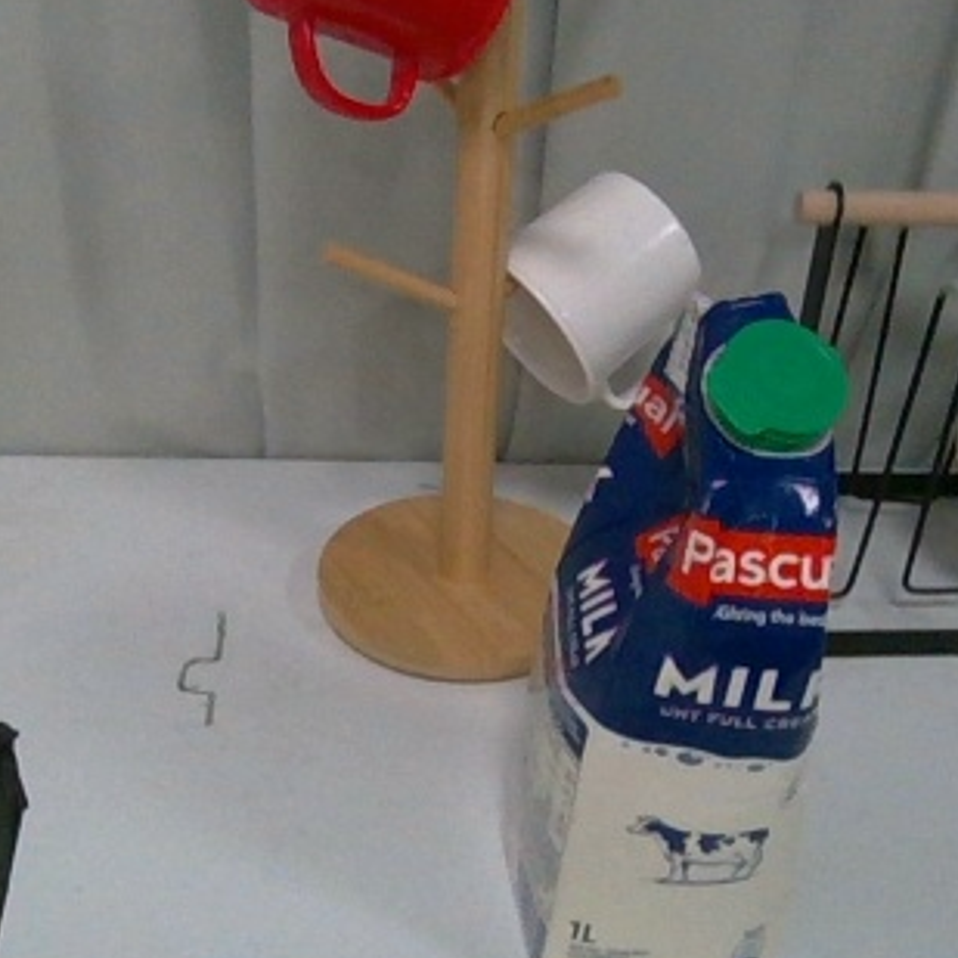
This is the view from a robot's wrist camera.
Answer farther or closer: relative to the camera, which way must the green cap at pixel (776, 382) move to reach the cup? Farther.
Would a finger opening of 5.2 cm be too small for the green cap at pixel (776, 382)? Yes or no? No.
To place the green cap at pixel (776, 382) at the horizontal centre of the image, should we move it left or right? Left.
